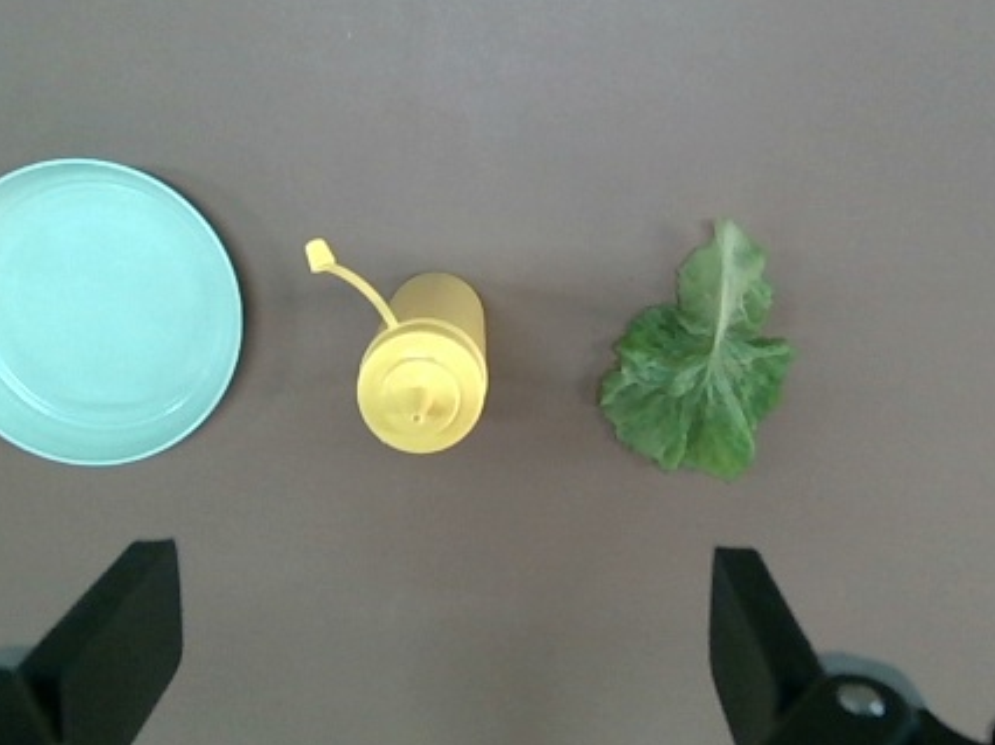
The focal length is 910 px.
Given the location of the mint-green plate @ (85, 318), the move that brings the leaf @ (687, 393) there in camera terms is 15.4 inches to the left, 1.8 inches up and 0.4 inches forward.
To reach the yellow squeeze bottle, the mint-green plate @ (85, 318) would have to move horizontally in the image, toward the right.
